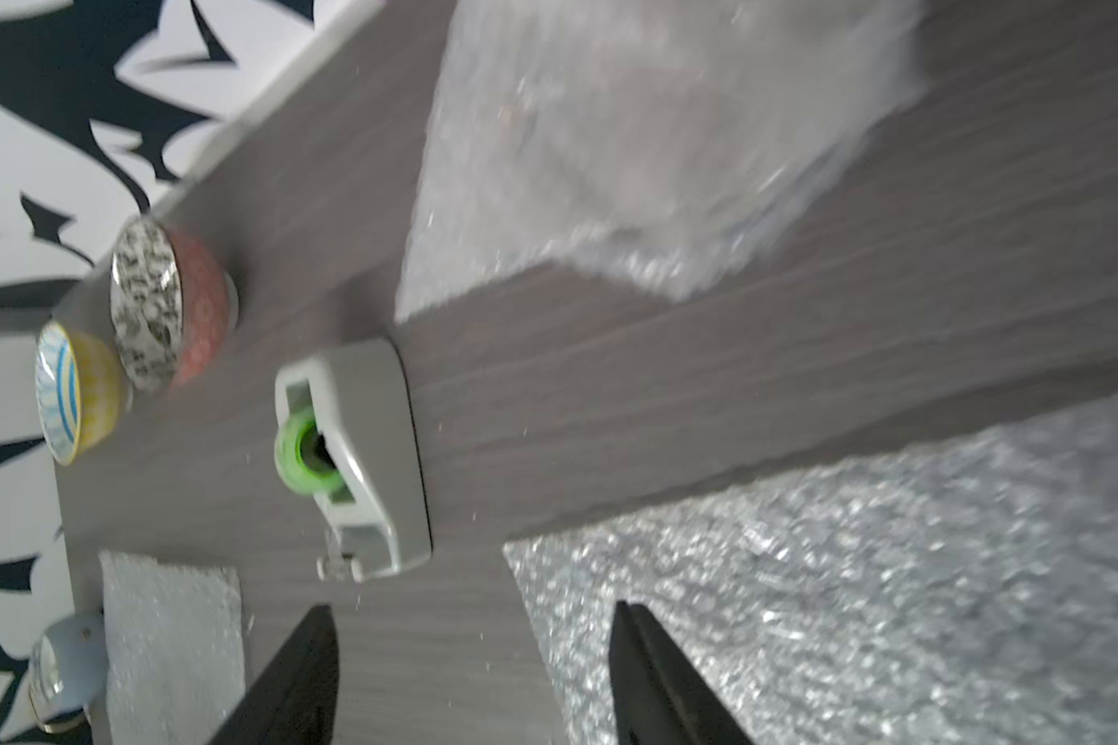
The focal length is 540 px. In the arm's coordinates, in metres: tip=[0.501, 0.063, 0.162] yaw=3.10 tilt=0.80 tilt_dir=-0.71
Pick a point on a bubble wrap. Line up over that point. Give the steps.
Bubble wrap: pixel (991, 611)
Spot straight below the gripper: (726, 463)
Offset right in the image ≈ 0.074 m
Offset up in the image ≈ -0.028 m
Image right, in the arm's axes = (cos(yaw), sin(yaw)) = (cos(3.10), sin(3.10)) = (-0.999, 0.042)
Image up, in the arm's axes = (-sin(yaw), cos(yaw)) = (-0.042, -0.999)
Move = offset right × image right + offset up × image up = 0.074 × (-0.999, 0.042) + (-0.028) × (-0.042, -0.999) = (-0.073, 0.031) m
New position = tip + move = (0.501, 0.063) + (-0.073, 0.031) = (0.428, 0.094) m
Length of the move = √((-0.073)² + 0.031²) = 0.079 m
Lined up already (within 0.02 m)? 0.079 ≥ 0.02, so no
